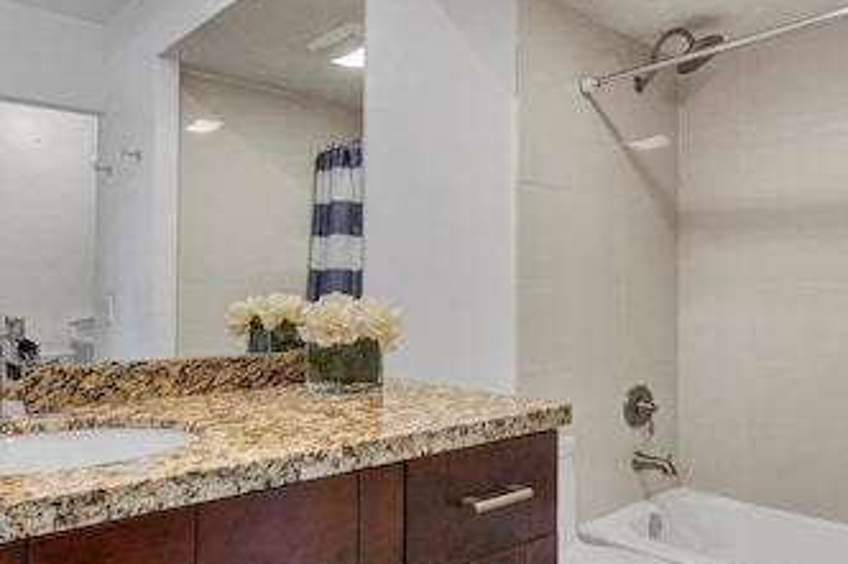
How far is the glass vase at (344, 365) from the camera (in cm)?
141.1
